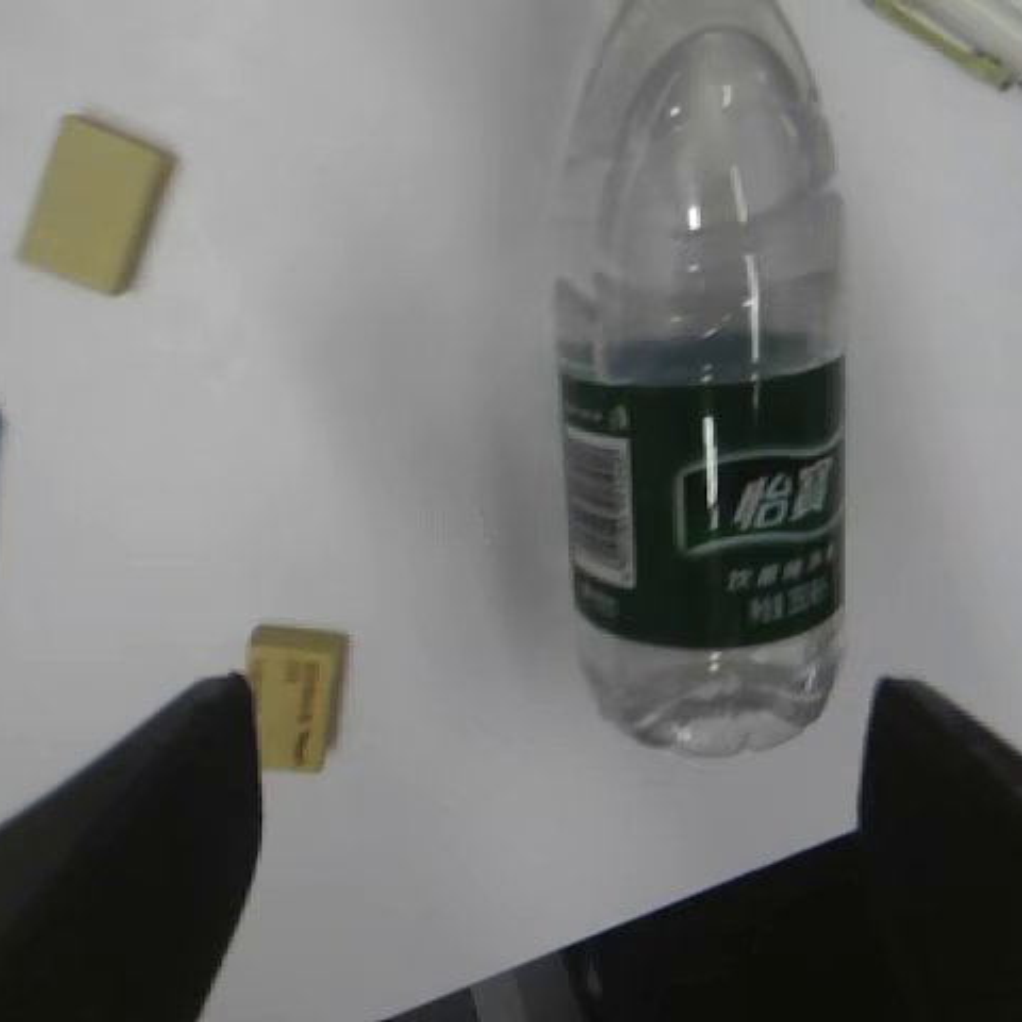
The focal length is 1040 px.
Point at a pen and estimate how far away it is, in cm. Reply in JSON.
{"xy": [986, 37], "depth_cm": 23.3}
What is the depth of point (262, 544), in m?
0.252
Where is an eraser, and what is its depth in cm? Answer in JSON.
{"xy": [105, 179], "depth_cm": 21.5}
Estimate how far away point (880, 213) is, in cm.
24.6
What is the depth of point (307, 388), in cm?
24.3
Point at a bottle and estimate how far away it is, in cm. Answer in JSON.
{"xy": [701, 345], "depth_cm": 19.6}
